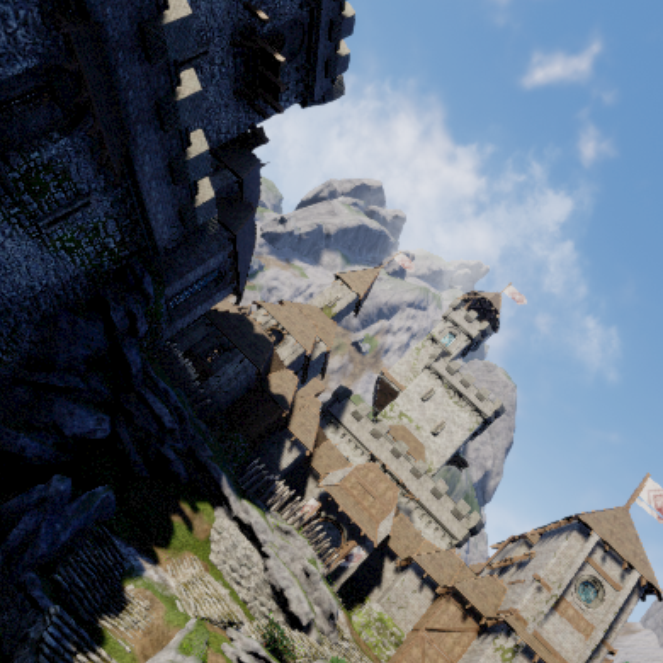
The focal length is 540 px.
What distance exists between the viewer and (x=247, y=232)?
33.9m

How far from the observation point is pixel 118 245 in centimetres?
2561

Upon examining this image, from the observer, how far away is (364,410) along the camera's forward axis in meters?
61.5

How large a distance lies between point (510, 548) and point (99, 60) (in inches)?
1852

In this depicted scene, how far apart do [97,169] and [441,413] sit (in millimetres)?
54952

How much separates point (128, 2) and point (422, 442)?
57.4 meters

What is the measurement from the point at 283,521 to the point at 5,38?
28827 mm

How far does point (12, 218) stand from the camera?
20.5 m

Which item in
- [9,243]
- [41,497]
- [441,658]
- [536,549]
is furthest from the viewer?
[536,549]

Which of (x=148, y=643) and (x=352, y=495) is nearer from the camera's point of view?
(x=148, y=643)

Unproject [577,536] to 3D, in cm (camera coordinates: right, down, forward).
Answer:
(1728, 1438, 3732)

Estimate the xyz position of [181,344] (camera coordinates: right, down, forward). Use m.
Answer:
(-11.09, 0.98, 40.94)

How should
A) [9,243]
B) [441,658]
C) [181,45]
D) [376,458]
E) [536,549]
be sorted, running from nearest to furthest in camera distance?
1. [181,45]
2. [9,243]
3. [441,658]
4. [536,549]
5. [376,458]

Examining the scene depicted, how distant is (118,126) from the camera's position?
20213mm

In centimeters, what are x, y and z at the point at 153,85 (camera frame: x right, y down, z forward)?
(-649, -903, 2039)

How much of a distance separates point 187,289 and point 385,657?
28204 millimetres

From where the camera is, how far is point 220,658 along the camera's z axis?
24113mm

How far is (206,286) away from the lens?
34.2 metres

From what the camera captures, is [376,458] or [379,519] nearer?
[379,519]

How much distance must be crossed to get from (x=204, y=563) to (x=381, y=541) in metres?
17.3

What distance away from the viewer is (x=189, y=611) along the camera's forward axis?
83.3ft

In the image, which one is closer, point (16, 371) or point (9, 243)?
point (9, 243)

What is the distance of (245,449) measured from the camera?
40431 millimetres
